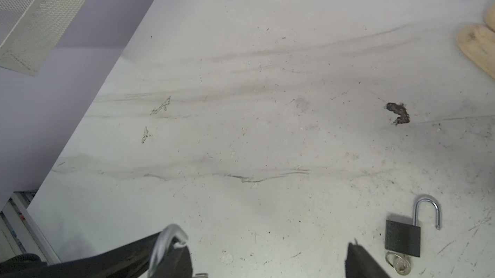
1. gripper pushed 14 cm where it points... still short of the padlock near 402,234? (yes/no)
no
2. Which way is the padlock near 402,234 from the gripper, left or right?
right
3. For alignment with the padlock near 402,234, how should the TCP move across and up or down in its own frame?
14.7 cm to the right; 12.0 cm down
